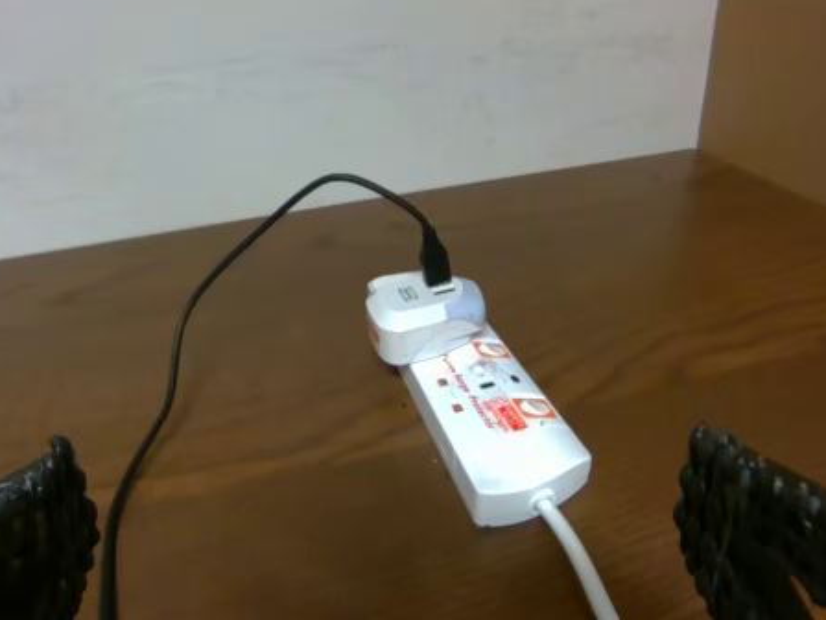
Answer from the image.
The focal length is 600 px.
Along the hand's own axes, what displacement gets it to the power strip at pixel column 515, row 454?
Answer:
Right by 0.067 m / down by 0.121 m / forward by 0.155 m
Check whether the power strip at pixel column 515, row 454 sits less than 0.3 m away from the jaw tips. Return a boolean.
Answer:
True
